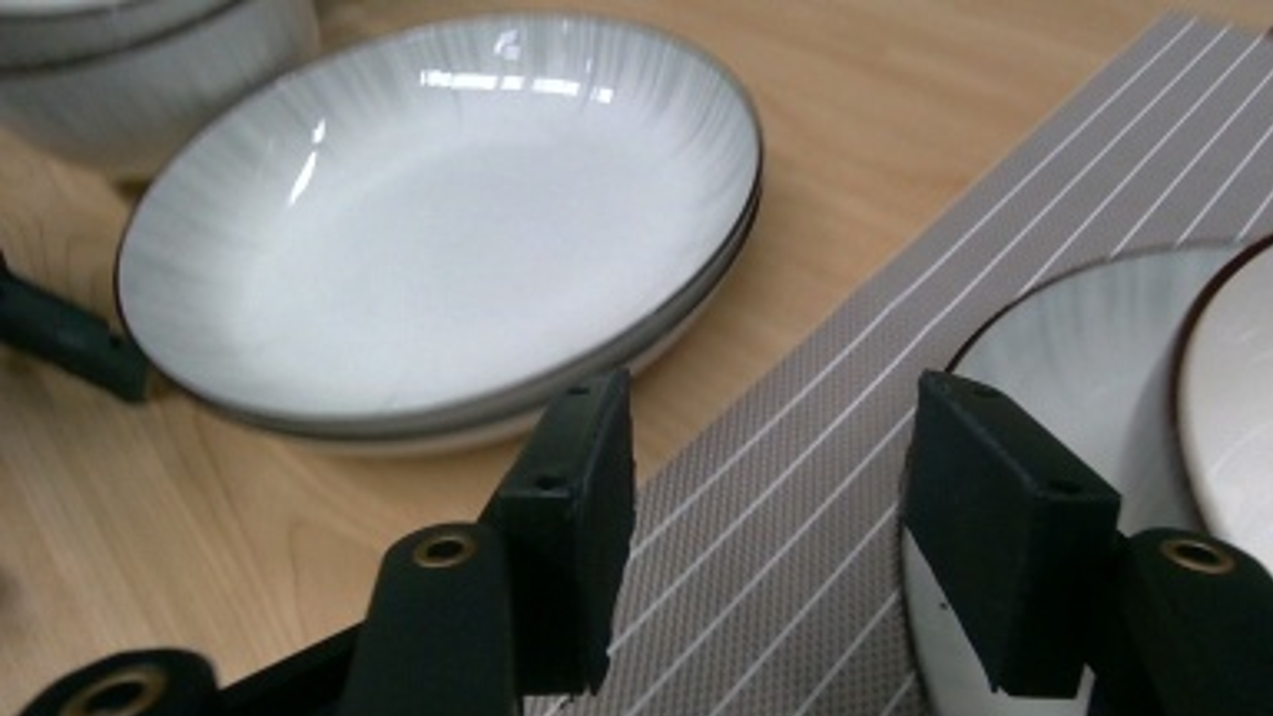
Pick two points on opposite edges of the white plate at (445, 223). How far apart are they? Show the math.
Physical size ≈ 17.0 cm
Edges: (137, 340), (754, 116)
Size in pixels = √((754 − 137)² + (340 − 116)²) = 656 px
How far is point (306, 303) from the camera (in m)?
0.215
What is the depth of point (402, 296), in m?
0.218
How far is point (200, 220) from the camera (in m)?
0.215
